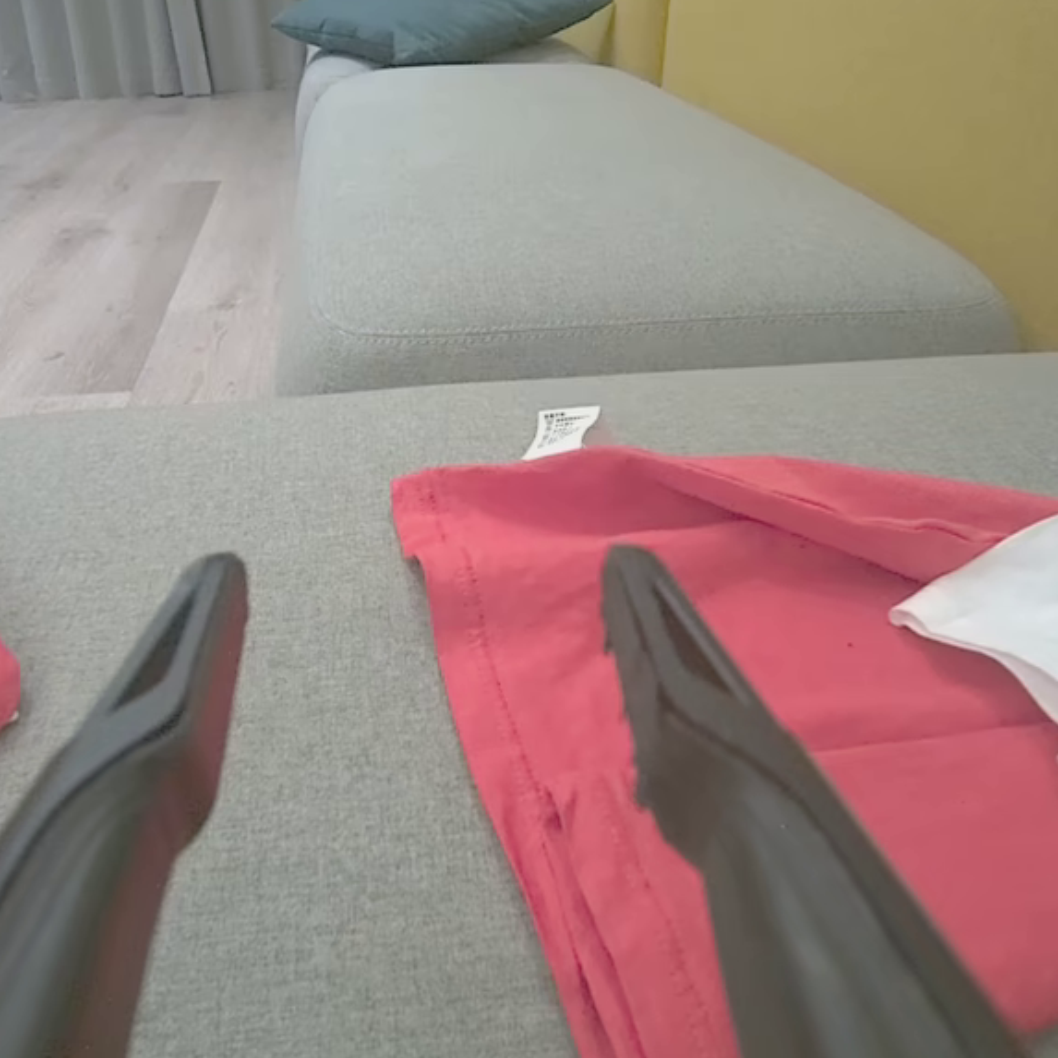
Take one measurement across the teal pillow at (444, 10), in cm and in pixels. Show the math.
True span ≈ 65.5 cm
Opposite edges: (273, 22), (611, 0)
Span in pixels = √((611 - 273)² + (22 - 0)²) = 339 px
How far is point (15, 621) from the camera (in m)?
0.317
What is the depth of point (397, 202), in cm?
80.5
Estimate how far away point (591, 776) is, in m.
0.232
